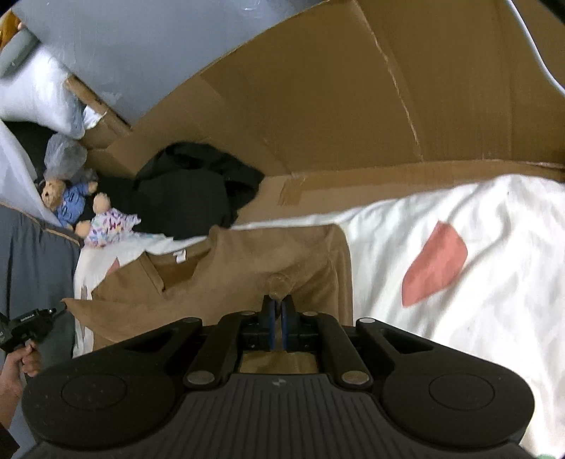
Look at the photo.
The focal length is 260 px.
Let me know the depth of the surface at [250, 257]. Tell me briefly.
Somewhere near 32.4 cm.

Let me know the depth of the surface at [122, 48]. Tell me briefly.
Somewhere near 30.8 cm.

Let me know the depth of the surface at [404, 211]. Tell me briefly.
Somewhere near 24.7 cm.

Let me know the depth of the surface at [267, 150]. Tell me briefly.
Somewhere near 39.8 cm.

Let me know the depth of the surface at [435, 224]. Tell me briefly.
Somewhere near 21.7 cm.

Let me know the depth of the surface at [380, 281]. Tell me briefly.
Somewhere near 23.0 cm.

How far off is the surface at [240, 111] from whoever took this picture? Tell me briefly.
33.4 cm, roughly.

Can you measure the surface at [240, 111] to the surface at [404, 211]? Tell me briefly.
25.2 cm

